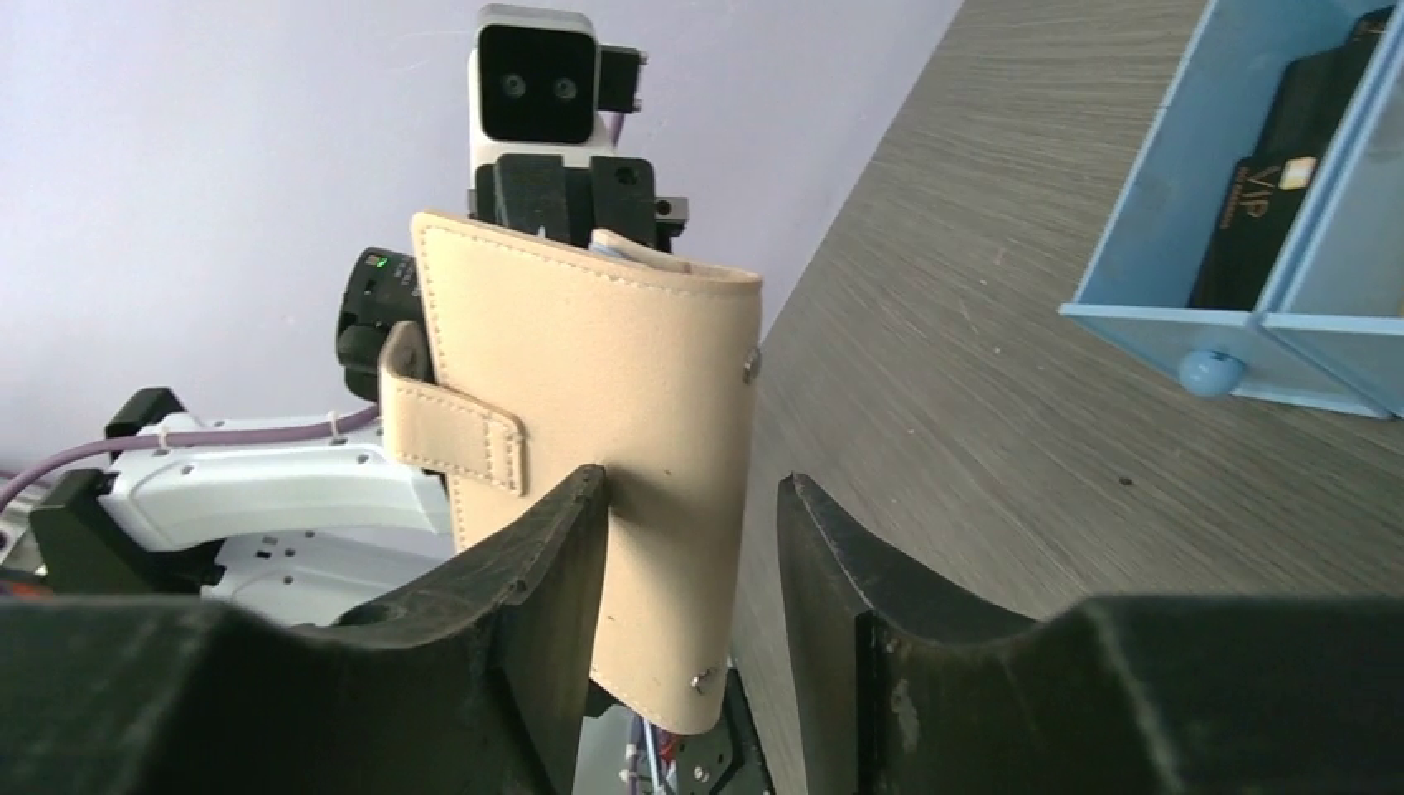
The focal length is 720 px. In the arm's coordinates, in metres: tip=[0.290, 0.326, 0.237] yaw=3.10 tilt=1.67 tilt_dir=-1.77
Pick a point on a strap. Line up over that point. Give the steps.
Strap: at (451, 434)
Where the gripper would land: (1280, 740)
Error right in the picture ≈ -0.031 m
Error up in the picture ≈ 0.016 m
Picture right, in the arm's axes = (cos(yaw), sin(yaw)) = (cos(3.10), sin(3.10)) = (-0.999, 0.042)
Picture up, in the arm's axes = (-sin(yaw), cos(yaw)) = (-0.042, -0.999)
Move = error right * picture right + error up * picture up = -0.031 * (-0.999, 0.042) + 0.016 * (-0.042, -0.999) = (0.030, -0.017) m
New position = tip + move = (0.290, 0.326) + (0.030, -0.017) = (0.320, 0.309) m
Distance to move = sqrt(0.030^2 + (-0.017)^2) = 0.034 m
Lined up already (within 0.02 m)? 0.034 >= 0.02, so no
